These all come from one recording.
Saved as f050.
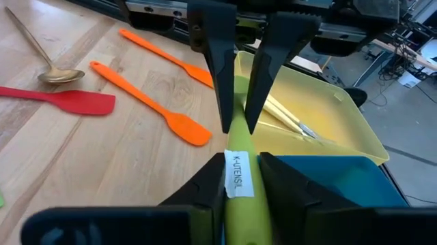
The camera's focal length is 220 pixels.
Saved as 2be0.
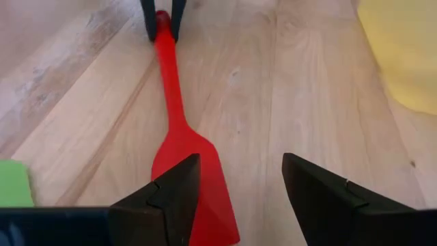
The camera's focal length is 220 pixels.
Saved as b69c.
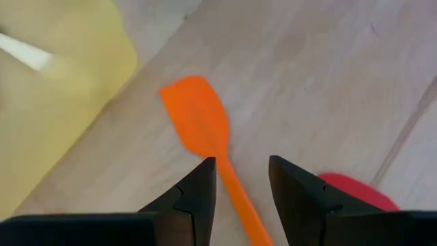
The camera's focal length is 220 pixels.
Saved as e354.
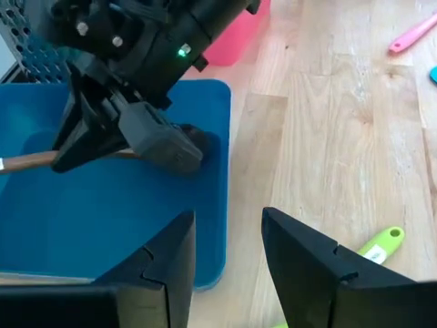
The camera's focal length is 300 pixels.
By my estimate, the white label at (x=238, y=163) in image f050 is ten centimetres from the camera.
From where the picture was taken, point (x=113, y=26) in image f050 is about forty-one centimetres away.
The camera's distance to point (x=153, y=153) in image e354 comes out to sixteen centimetres.
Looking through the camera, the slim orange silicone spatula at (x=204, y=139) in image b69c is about sixteen centimetres away.
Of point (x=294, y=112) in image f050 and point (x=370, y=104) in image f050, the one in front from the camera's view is point (x=294, y=112) in image f050.
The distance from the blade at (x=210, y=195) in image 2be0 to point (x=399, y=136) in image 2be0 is fourteen centimetres.
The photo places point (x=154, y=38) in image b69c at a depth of nineteen centimetres.
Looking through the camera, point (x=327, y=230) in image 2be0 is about seven centimetres away.
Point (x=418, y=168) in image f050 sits two hundred thirty-one centimetres from the camera.
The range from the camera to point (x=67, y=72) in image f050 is twenty-eight centimetres.
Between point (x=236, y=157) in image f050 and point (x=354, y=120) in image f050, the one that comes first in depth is point (x=236, y=157) in image f050.
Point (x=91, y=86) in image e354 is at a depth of twenty-one centimetres.
